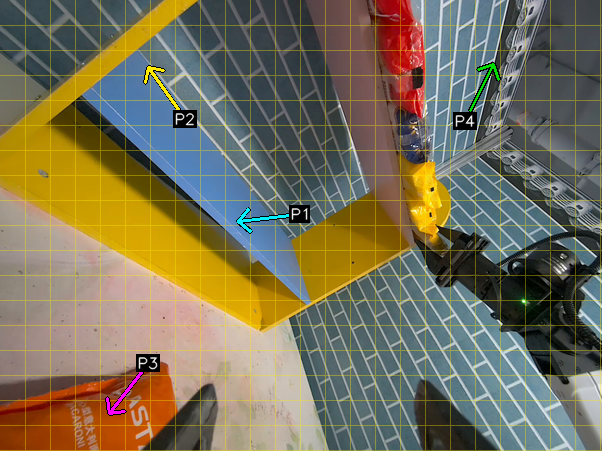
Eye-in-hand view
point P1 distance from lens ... 42 cm
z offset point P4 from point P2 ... 27 cm
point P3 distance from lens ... 21 cm
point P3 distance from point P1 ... 27 cm
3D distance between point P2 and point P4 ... 80 cm
